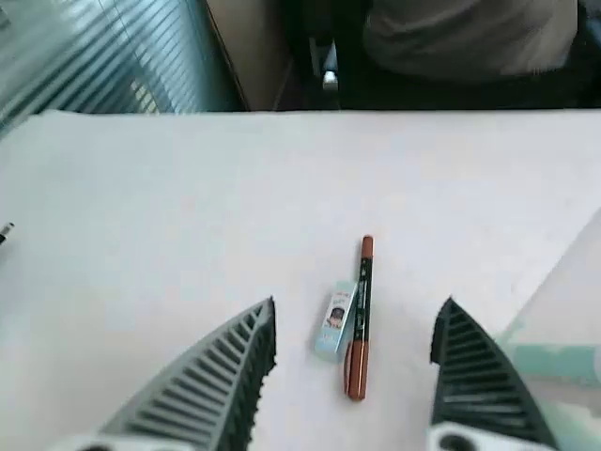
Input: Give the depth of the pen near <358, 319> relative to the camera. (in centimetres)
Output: 30.9
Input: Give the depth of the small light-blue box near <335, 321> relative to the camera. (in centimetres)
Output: 30.7
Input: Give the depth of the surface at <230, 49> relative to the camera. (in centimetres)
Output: 108.8
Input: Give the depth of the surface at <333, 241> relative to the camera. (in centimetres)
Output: 37.5
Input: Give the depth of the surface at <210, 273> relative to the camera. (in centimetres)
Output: 36.8
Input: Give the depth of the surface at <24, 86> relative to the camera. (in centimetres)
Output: 62.6
